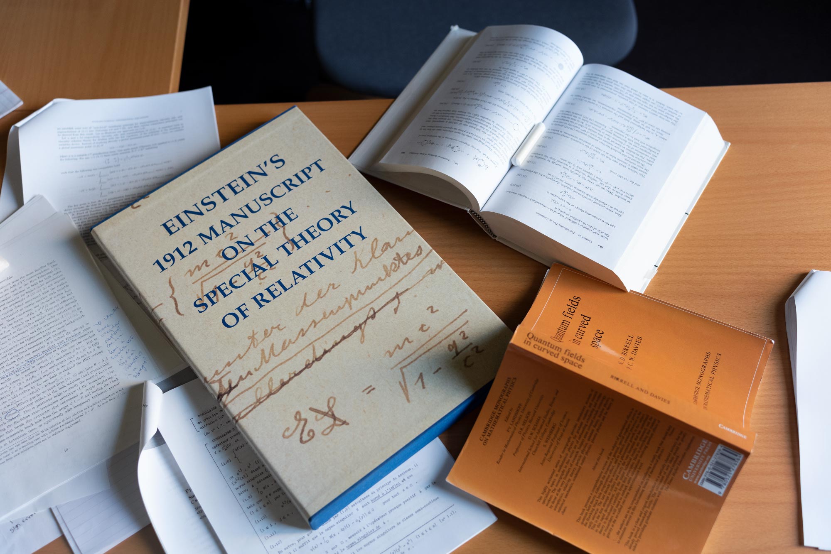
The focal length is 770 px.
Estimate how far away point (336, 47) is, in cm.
101.1
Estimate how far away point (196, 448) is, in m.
0.62
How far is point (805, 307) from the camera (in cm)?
66.5
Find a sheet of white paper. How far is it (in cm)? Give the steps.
Position in the image: (113, 150)
Edges: (21, 178), (214, 120)
Size in pixels = sqrt((214 - 21)^2 + (178 - 120)^2) = 202 px
True size: about 20.0 cm
Depth = focal length * true size / size in pixels = 770 * 20.0 / 202 = 76.2 cm
